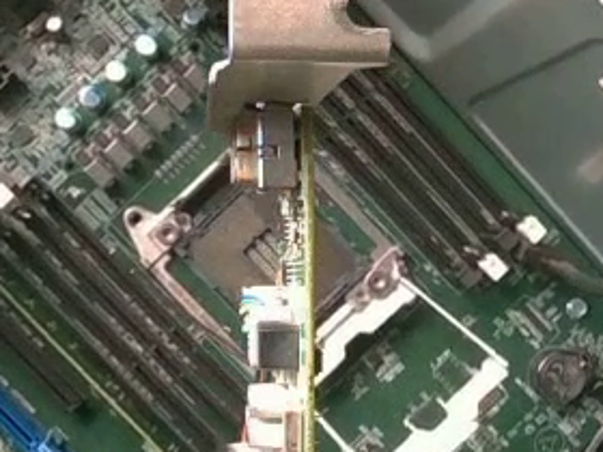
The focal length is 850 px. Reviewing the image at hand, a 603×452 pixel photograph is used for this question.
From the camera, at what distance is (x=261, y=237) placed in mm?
330

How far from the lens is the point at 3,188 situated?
301mm

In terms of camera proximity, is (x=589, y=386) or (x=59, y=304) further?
(x=589, y=386)

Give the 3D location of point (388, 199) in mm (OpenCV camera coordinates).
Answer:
(33, -10, 337)

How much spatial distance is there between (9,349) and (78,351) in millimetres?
29

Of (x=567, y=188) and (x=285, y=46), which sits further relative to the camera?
(x=567, y=188)

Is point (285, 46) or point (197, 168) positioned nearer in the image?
point (285, 46)

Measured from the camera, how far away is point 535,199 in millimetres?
346

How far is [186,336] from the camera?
322mm

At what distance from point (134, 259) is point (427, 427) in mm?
133

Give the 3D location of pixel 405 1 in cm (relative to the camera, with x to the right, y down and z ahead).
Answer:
(3.6, -8.0, 31.3)

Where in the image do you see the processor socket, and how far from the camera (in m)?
[218,231], 0.327 m

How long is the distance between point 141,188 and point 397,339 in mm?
117

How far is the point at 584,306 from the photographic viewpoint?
347mm

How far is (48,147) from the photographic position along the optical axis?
32.2cm

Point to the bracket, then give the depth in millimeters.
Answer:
[289, 33], 126 millimeters

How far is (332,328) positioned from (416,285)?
0.04 metres

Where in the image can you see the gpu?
(281, 328)

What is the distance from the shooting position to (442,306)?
1.117ft

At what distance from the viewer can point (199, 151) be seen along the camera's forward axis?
0.33 metres
